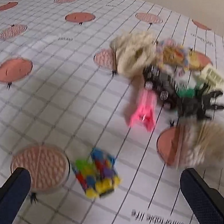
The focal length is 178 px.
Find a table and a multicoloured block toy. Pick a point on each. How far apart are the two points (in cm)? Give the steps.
Table: pixel (53, 107), depth ≈ 22.7 cm
Multicoloured block toy: pixel (98, 173), depth ≈ 18.1 cm
Gap in the image plane ≈ 9.4 cm
Depth gap = 22.7 - 18.1 = 4.6 cm
Distance = sqrt(gap in the image plane^2 + depth gap^2) = sqrt(9.4^2 + 4.6^2) = 10.5 cm
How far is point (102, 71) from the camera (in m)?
0.27
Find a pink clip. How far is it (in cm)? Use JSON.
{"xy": [144, 109], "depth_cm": 21.9}
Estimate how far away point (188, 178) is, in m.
0.09
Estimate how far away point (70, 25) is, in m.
0.34
